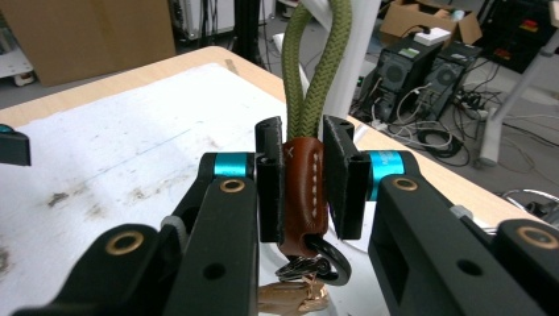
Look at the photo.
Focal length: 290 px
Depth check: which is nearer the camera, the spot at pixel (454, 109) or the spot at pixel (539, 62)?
The spot at pixel (539, 62)
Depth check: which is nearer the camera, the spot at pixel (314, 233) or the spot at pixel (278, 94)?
The spot at pixel (314, 233)
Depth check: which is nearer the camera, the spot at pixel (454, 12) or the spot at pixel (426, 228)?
The spot at pixel (426, 228)
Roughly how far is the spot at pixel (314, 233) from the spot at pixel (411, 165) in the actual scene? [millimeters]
39 millimetres
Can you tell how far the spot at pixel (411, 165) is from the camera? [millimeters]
87 millimetres
